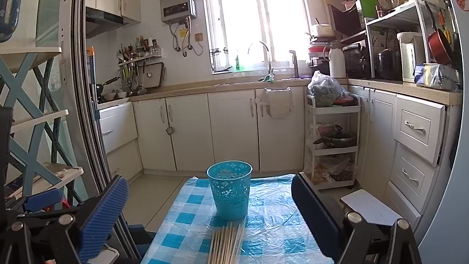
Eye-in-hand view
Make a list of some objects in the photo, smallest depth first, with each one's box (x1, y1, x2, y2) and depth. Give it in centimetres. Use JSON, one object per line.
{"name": "blue plastic basket", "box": [207, 161, 252, 221], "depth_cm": 52.8}
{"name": "cooking pot with lid", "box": [313, 125, 357, 148], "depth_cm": 113.3}
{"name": "white rolling cart", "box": [302, 94, 361, 190], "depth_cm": 115.5}
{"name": "white thermos jug", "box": [323, 43, 346, 78], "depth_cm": 127.2}

